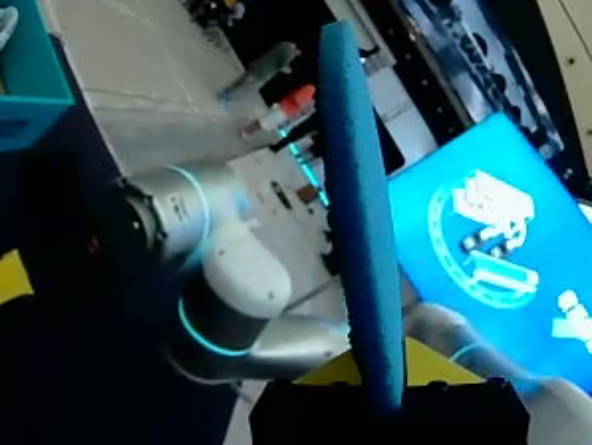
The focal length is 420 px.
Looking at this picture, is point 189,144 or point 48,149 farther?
point 189,144

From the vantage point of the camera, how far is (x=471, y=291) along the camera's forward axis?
4.290ft

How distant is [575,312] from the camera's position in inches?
45.03

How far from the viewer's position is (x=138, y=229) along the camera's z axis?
0.36m

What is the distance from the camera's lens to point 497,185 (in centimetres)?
134.7

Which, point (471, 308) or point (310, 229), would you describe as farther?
point (310, 229)

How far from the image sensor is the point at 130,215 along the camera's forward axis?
0.36 m

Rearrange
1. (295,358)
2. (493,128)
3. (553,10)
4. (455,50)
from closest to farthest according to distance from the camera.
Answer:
(295,358) < (493,128) < (553,10) < (455,50)

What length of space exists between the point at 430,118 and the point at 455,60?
126.1 cm

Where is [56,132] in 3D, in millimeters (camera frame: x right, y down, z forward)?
(-519, -168, 775)

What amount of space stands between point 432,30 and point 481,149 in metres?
6.14

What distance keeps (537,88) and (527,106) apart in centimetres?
38.1

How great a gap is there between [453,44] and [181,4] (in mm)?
4732

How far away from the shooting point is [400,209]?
4.830 feet

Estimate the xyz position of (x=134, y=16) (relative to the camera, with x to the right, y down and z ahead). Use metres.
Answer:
(-1.886, -2.118, 3.968)

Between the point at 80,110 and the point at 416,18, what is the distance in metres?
6.93

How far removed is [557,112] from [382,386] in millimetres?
7831

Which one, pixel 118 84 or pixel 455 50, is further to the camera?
pixel 455 50

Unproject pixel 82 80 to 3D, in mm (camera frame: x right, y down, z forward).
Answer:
(-1518, -894, 2512)

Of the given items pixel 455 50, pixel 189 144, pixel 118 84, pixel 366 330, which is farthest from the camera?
pixel 455 50

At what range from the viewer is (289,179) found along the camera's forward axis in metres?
6.92

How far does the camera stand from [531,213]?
1277mm

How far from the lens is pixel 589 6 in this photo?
487.4 cm
